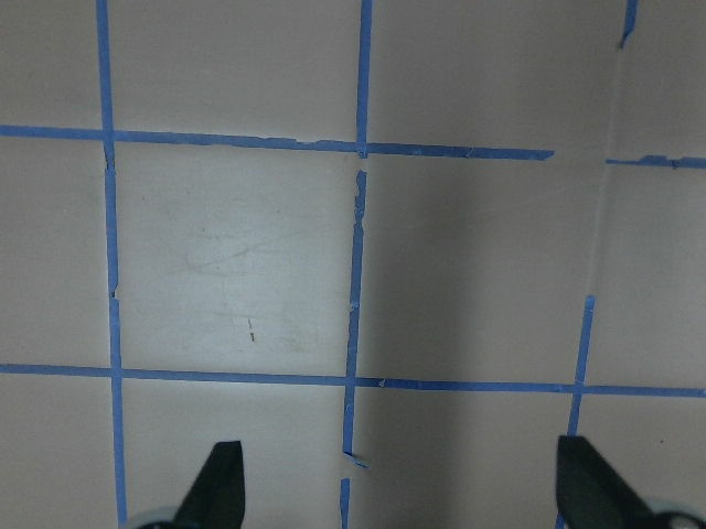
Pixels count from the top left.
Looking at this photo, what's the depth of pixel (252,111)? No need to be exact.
Around 48cm
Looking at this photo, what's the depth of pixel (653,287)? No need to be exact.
Around 52cm
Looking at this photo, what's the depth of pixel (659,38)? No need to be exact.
Around 48cm
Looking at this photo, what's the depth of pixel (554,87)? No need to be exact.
Around 48cm
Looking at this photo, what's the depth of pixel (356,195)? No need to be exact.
Around 50cm
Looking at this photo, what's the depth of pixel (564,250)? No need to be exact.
Around 51cm
